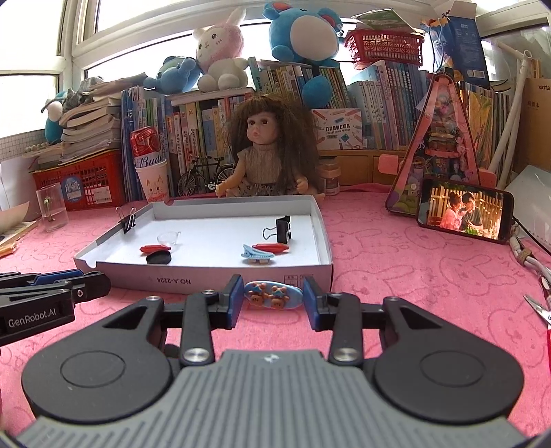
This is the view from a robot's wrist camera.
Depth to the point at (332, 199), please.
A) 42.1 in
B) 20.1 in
B)
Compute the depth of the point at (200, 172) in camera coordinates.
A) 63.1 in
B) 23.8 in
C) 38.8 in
B)
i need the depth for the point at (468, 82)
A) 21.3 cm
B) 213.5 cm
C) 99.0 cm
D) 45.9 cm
D)
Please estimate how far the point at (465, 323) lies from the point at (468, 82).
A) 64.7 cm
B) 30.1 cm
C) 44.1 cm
A)
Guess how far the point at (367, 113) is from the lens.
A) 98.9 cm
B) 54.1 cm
B)
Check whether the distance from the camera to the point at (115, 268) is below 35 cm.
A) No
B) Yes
B)
